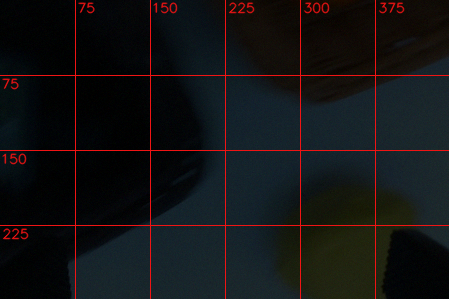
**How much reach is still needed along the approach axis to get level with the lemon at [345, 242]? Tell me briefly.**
Along the gripper's pointing direction, the lemon at [345, 242] lies ahead of the fingertips by 7.9cm.

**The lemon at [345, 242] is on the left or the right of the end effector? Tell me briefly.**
In this image, the lemon at [345, 242] sits on the gripper's right.

